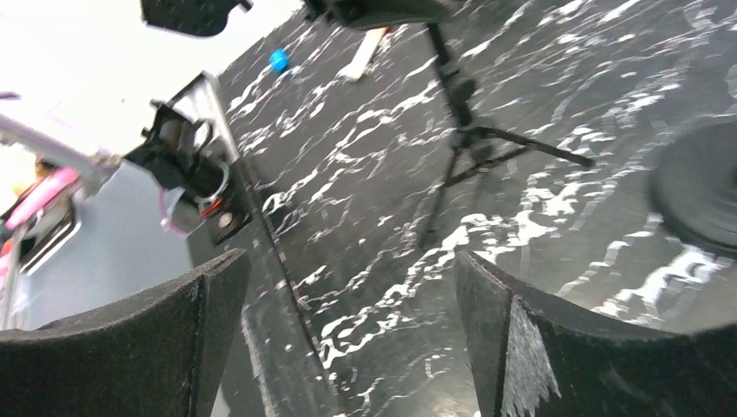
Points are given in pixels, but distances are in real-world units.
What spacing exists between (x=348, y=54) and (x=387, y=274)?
0.360 m

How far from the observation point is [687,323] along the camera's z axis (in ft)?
0.883

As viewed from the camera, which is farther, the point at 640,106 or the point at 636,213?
the point at 640,106

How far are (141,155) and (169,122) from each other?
0.177 ft

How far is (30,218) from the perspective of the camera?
0.808m

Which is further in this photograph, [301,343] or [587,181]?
[301,343]

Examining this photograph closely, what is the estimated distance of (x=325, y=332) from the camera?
1.293ft

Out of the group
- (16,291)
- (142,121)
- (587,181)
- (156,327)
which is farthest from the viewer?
(16,291)

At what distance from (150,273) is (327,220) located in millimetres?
312

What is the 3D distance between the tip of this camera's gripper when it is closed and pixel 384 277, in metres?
0.248

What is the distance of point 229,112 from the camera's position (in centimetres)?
65.6

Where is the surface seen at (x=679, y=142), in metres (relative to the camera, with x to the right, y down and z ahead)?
(0.258, -0.058, 0.309)

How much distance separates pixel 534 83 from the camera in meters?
0.408

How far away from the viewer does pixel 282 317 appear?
428 millimetres

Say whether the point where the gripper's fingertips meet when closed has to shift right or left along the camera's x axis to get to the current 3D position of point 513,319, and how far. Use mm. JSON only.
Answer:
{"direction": "right", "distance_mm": 43}

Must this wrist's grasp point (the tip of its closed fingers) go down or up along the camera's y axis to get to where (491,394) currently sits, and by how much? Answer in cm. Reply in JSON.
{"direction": "down", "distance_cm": 3.4}

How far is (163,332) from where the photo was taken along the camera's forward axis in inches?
3.40

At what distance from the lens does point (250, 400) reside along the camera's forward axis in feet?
1.310

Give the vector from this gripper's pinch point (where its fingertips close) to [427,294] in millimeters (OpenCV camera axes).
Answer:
(64, 62, 214)

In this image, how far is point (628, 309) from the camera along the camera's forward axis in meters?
0.288

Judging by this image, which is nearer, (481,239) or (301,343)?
(481,239)

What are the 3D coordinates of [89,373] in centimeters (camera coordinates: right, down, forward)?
(-4.7, 2.7, 6.3)

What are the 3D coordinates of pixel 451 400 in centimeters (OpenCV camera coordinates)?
(6.9, 15.8, 31.6)

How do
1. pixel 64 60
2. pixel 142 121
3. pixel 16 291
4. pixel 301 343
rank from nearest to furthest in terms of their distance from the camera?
pixel 301 343, pixel 142 121, pixel 64 60, pixel 16 291

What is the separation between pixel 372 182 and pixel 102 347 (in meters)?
0.392

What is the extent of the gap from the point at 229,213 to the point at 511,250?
38.4cm

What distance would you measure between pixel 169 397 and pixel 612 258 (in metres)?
0.330
